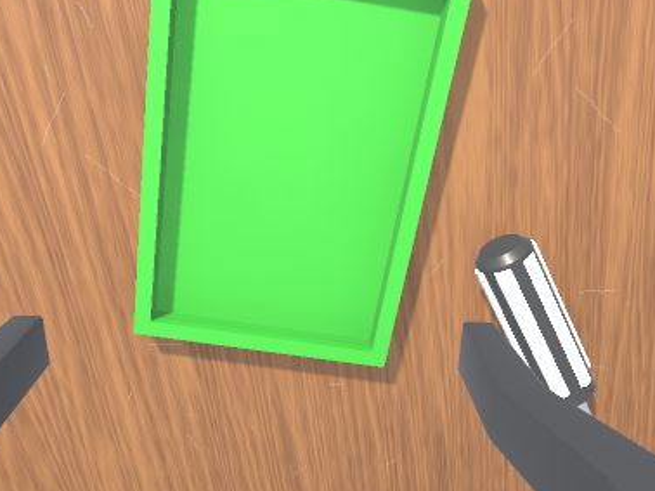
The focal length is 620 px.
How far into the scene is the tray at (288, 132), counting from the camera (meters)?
About 0.238 meters.
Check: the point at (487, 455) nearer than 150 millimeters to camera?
No.
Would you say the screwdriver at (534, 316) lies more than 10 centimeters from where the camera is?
Yes.
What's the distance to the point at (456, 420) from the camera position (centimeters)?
About 28.7 centimeters.
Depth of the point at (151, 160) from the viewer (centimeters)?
About 22.9 centimeters.
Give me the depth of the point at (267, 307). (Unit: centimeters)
About 26.2 centimeters.
